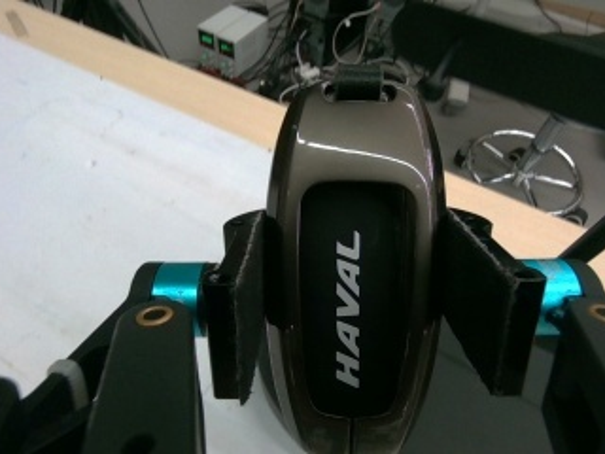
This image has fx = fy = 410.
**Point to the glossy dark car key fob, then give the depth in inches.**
354,275, 3.6 inches

